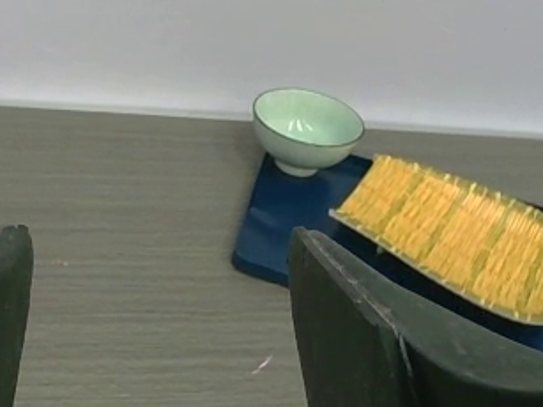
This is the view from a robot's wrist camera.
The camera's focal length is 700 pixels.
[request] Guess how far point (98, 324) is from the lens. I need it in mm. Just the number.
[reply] 516
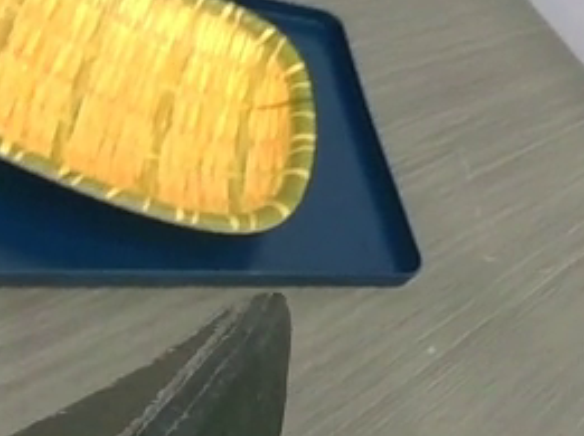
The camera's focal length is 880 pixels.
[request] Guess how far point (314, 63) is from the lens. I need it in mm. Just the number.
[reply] 602
